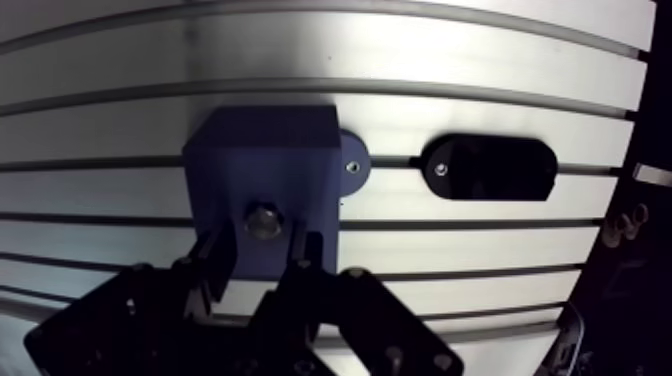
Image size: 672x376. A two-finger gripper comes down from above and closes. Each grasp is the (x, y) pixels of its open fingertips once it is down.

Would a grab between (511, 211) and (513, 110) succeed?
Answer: Yes

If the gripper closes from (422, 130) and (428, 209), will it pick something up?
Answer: No

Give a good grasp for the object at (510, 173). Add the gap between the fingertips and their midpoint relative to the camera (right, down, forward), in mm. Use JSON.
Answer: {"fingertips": [[480, 212], [501, 114]], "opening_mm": 73, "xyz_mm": [107, -22, 242]}

